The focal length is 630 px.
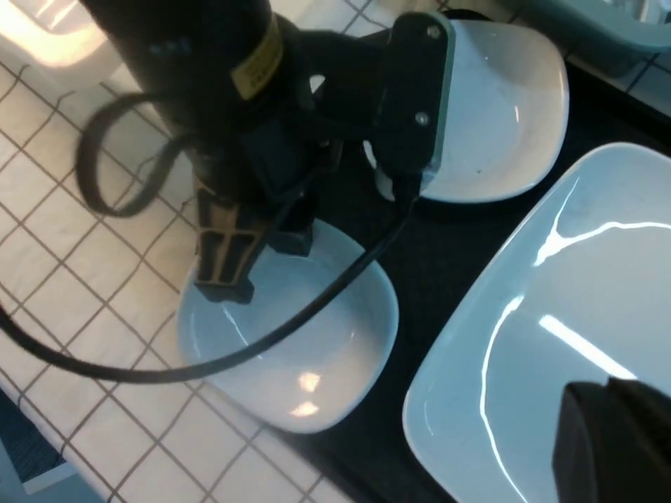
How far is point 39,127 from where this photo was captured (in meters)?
0.501

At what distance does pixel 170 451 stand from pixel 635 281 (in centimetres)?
30.6

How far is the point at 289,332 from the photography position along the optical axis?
0.397 meters

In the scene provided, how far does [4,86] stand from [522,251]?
16.46 inches

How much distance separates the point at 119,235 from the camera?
45.9 centimetres

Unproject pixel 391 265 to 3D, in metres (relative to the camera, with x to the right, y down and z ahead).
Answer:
(0.036, 0.009, 0.407)

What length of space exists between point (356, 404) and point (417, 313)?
68 mm

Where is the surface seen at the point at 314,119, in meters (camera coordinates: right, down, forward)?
(-0.008, -0.053, 0.255)

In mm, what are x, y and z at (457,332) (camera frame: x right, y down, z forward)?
(74, 50, 381)

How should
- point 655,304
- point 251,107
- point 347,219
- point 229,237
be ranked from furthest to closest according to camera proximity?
point 347,219 → point 655,304 → point 229,237 → point 251,107

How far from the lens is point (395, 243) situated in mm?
410

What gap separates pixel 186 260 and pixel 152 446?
0.123 metres

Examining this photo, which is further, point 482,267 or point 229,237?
point 482,267

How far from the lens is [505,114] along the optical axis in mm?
416

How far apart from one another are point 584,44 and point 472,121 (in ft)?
0.269

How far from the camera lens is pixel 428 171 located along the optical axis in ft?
0.822

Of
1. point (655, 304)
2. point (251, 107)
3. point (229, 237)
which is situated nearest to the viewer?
point (251, 107)

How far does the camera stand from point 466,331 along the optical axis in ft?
1.251

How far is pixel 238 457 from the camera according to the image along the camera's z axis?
39.8 cm

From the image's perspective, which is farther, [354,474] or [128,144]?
[128,144]

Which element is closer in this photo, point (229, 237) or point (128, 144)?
point (229, 237)

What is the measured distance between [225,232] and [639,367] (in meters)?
0.246

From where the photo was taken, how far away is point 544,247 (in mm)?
386
